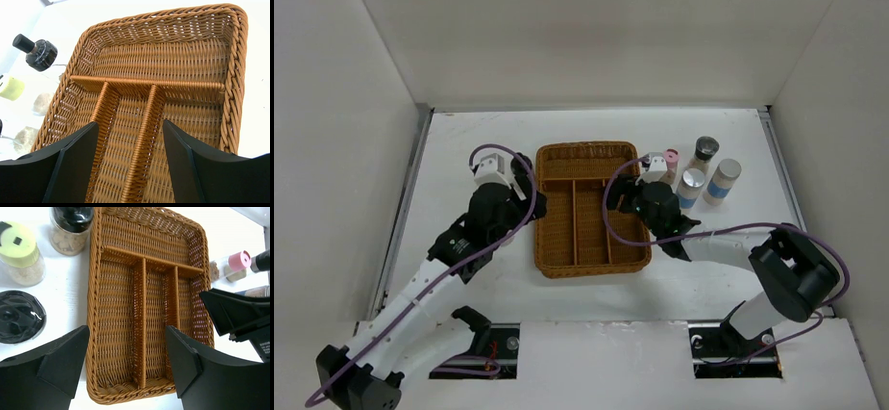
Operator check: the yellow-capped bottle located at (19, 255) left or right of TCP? Left.
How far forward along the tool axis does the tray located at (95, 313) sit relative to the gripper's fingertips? 90 millimetres.
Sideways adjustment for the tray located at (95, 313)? 56 millimetres left.
